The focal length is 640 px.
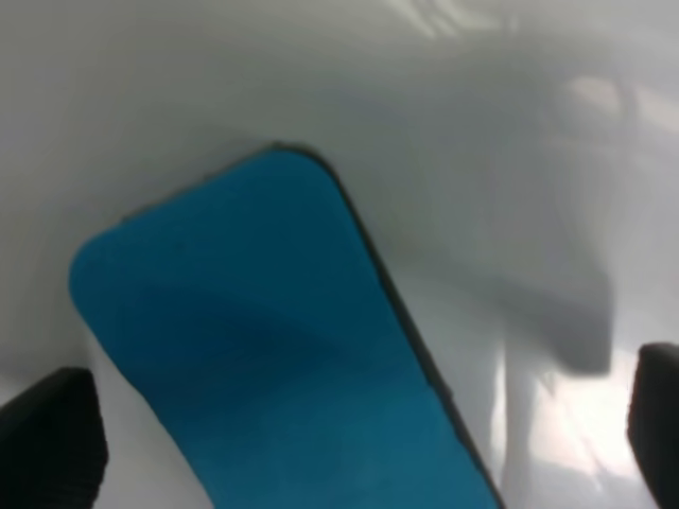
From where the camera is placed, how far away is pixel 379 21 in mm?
97

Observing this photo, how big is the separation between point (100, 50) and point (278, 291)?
0.155 feet

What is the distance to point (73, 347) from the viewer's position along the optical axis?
0.378ft

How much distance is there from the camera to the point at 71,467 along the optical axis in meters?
0.106

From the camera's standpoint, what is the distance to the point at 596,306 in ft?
0.371

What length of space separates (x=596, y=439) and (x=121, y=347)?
3.51 inches

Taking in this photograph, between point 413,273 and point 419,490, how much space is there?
0.044m

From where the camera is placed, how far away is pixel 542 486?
0.126m

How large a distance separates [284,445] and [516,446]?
44 millimetres

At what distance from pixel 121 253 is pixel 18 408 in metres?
0.028

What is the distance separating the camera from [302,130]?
0.103 m

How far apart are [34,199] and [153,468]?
56mm

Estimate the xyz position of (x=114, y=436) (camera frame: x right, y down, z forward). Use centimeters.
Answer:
(-4.3, 3.5, 12.4)

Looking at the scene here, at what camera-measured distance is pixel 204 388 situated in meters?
0.117

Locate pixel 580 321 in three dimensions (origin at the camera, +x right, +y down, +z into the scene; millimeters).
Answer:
(43, 13, 114)

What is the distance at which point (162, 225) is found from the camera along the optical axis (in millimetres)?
108

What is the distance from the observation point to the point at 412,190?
106mm

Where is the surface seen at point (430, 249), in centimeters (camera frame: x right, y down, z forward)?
(1.6, 0.0, 11.0)
